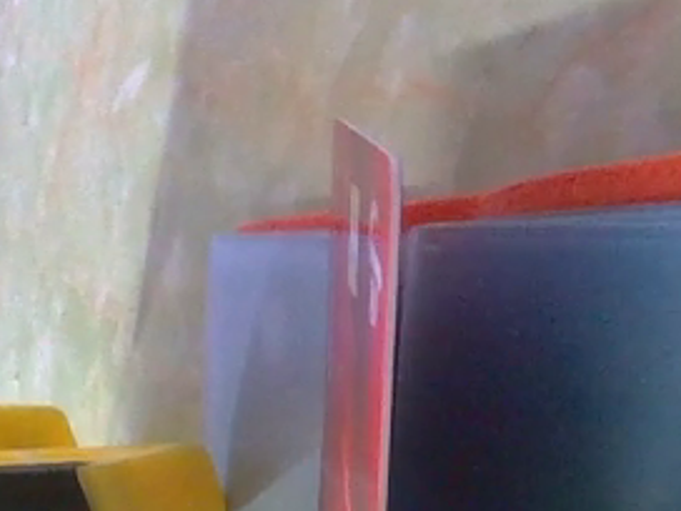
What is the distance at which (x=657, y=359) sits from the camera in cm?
9.0

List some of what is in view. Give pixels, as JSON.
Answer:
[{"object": "red credit card", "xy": [354, 424]}]

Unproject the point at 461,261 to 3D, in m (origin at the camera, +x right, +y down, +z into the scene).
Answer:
(0.015, 0.001, 0.118)

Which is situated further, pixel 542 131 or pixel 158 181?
pixel 158 181

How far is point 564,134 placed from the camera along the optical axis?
115 mm

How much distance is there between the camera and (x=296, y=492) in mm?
154

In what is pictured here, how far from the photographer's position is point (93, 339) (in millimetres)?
273

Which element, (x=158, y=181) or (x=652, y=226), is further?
(x=158, y=181)

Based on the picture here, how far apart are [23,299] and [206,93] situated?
0.562ft

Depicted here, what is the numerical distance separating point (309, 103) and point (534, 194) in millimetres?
63

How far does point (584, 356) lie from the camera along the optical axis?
0.323ft

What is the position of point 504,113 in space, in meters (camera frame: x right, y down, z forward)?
(0.021, -0.017, 0.124)

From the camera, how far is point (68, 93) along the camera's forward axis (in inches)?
12.37

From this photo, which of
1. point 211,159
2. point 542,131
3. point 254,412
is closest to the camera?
point 542,131

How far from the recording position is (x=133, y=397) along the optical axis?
9.44 inches

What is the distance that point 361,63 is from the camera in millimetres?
156

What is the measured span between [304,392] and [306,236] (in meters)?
0.025

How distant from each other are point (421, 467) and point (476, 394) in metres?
0.015
